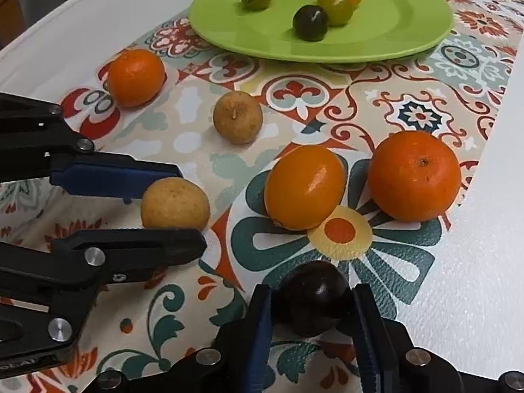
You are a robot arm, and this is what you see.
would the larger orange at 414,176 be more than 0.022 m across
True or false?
true
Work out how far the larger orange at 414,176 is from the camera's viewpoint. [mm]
roughly 130 mm
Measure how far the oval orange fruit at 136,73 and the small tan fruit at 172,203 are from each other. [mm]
roughly 110 mm
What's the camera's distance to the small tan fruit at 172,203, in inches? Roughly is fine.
roughly 5 in
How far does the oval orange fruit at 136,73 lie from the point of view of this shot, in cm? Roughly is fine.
roughly 18 cm
